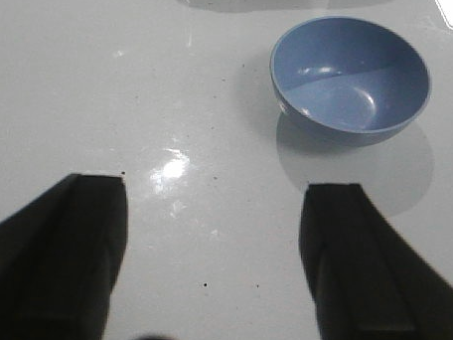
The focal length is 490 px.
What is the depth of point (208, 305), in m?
0.35
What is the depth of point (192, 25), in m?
0.53
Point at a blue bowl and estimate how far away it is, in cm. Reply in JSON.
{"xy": [352, 83], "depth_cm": 47.2}
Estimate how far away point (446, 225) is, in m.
0.39
